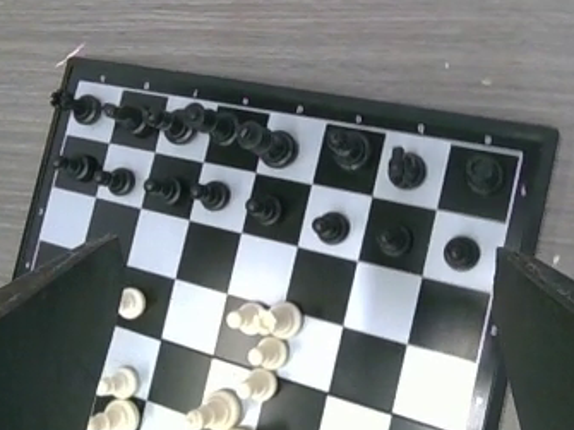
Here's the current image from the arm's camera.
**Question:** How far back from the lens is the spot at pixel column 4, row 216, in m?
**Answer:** 0.425

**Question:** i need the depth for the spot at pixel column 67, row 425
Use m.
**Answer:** 0.124

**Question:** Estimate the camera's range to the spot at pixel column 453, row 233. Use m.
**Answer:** 0.302

